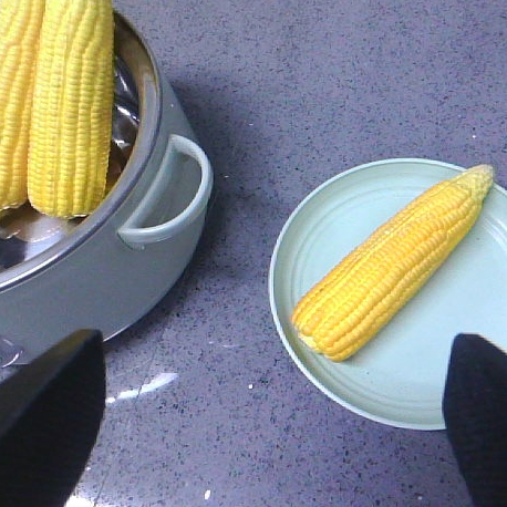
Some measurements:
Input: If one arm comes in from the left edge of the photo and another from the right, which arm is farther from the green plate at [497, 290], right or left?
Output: Left
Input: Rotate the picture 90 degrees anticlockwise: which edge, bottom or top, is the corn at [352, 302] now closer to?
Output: Top
